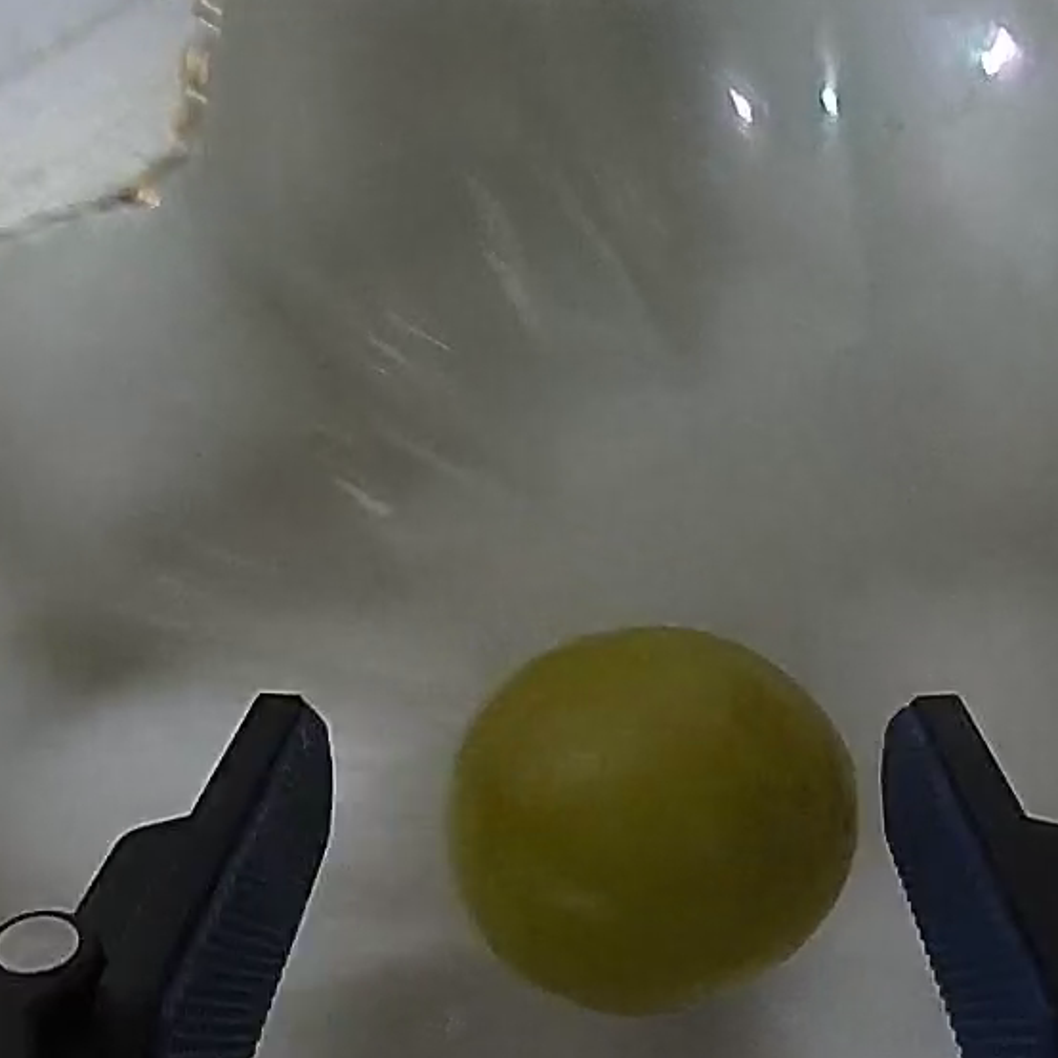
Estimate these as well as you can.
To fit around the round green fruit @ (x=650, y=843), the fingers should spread 47 millimetres.
